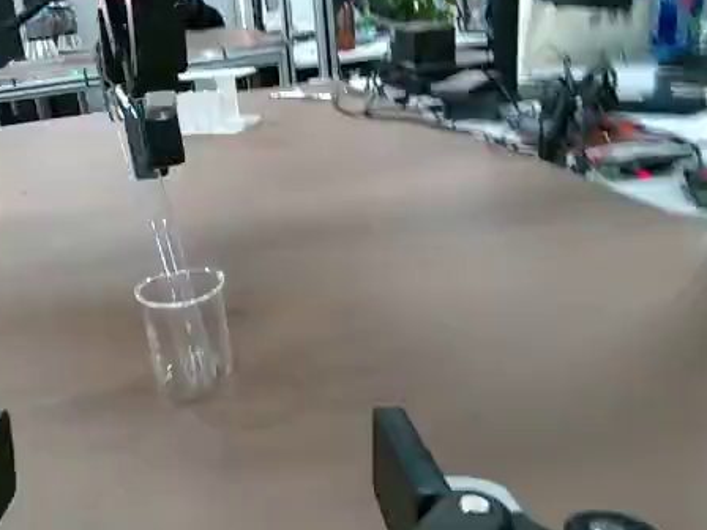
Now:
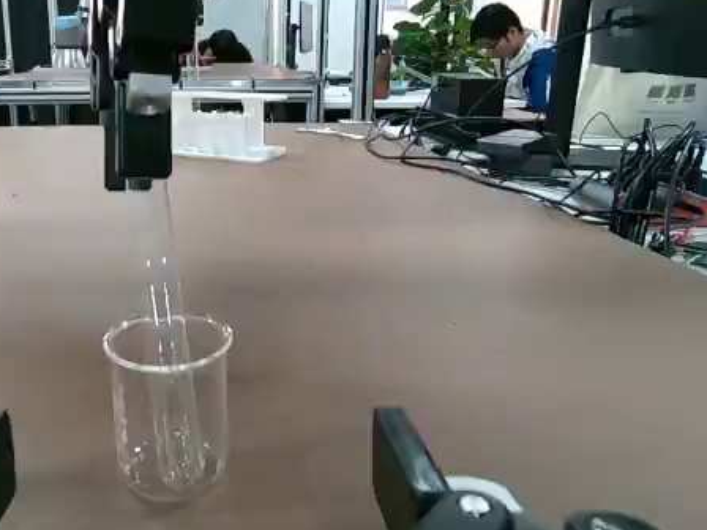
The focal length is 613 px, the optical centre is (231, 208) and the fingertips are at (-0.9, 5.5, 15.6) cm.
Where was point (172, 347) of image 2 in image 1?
[181, 291]
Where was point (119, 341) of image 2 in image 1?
[144, 291]
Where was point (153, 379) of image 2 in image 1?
[172, 316]
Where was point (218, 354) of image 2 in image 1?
[215, 290]
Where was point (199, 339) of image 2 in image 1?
[200, 283]
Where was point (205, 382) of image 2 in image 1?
[211, 312]
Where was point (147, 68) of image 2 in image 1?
[158, 87]
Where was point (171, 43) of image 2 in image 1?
[172, 68]
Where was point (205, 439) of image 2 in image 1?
[215, 354]
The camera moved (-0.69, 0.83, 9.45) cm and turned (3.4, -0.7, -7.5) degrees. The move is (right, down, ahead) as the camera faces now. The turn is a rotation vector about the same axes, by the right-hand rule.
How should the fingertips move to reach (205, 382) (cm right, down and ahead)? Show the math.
In image 1: (211, 312)
Lens distortion: small
Without the rotation = (211, 312) rotated by (-3.4, 0.7, 7.5) degrees = (202, 347)
Shift in y = 347 − 382 = -35 px
Pixels from centre = 347 − 208 = 139 px
Depth = (focal length × move down − pixels from centre × move ahead) / shift = (613 × 0.83 − 139 × 9.45) / (-35) = (508.79 − 1313.55) / (-35) = -804.76 / (-35) = 23.0 cm
Right of the camera = (x − centre x) × depth / focal length = (205 − 231) × 23.0 / 613 = -1.0 cm
Down from the camera = (y − centre y) × depth / focal length = (382 − 208) × 23.0 / 613 = 6.5 cm
From the fingertips = (right, down, depth) − fingertips = (-1.0, 6.5, 23.0) − (-0.9, 5.5, 15.6) = (-0.1, 1.0, 7.4) cm
Between the fingers? no
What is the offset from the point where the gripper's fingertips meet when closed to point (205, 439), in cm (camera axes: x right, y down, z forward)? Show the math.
In image 1: (215, 354)
Lens distortion: small
Without the rotation = (215, 354) rotated by (-3.4, 0.7, 7.5) degrees = (201, 390)
Shift in y = 390 − 439 = -49 px
Pixels from centre = 390 − 208 = 182 px
Depth = (focal length × move down − pixels from centre × move ahead) / shift = (613 × 0.83 − 182 × 9.45) / (-49) = (508.79 − 1719.9) / (-49) = -1211.11 / (-49) = 24.7 cm
Right of the camera = (x − centre x) × depth / focal length = (205 − 231) × 24.7 / 613 = -1.0 cm
Down from the camera = (y − centre y) × depth / focal length = (439 − 208) × 24.7 / 613 = 9.3 cm
From the fingertips = (right, down, depth) − fingertips = (-1.0, 9.3, 24.7) − (-0.9, 5.5, 15.6) = (-0.1, 3.8, 9.1) cm
Between the fingers? no
